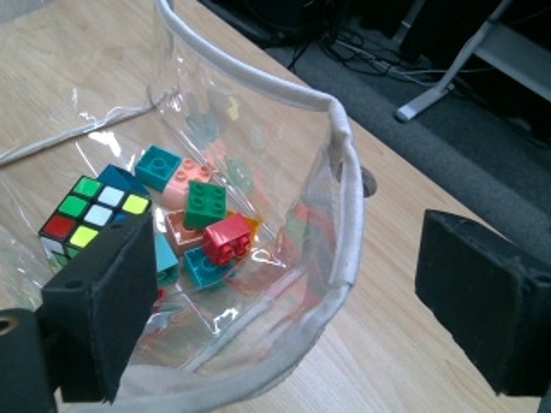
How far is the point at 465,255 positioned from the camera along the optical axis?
0.261ft

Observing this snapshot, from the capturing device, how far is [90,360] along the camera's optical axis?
62 mm

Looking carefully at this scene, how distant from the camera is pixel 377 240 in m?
0.39

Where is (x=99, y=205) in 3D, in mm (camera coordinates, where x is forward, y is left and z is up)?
(257, 124, 1)

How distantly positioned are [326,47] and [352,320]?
1.83m

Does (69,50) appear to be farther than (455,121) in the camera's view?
No

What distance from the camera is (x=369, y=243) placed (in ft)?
1.26

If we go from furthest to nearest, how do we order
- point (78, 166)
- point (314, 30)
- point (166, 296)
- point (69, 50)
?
point (314, 30) → point (69, 50) → point (78, 166) → point (166, 296)

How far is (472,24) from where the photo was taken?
6.135ft

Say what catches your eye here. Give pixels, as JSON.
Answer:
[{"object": "clear plastic bag", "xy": [340, 172]}]

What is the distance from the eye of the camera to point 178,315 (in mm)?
285

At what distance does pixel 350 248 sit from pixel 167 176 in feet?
0.77

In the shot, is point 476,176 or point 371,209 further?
point 476,176

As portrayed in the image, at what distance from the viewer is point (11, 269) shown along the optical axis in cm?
26.8

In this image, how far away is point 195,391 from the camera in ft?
0.35

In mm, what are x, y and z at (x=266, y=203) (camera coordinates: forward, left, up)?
(376, 10, 3)

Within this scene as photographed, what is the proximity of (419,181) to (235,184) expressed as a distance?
233 mm

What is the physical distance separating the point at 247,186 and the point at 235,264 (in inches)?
3.76
